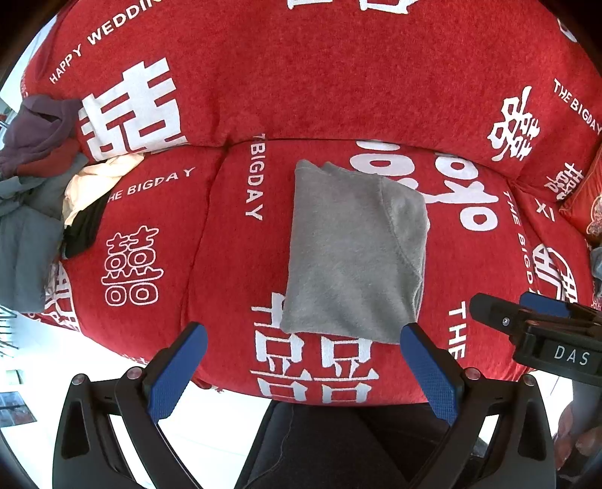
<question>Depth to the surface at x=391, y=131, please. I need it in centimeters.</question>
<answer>About 39.1 cm.</answer>
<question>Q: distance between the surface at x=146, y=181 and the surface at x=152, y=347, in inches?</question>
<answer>About 15.3 in.</answer>
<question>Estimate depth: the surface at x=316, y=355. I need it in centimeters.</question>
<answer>About 34.7 cm.</answer>
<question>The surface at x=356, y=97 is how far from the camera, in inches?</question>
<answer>About 13.0 in.</answer>
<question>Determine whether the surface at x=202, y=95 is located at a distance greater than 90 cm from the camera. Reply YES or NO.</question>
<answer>NO.</answer>
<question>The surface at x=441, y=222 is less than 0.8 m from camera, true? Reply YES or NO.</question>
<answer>YES.</answer>
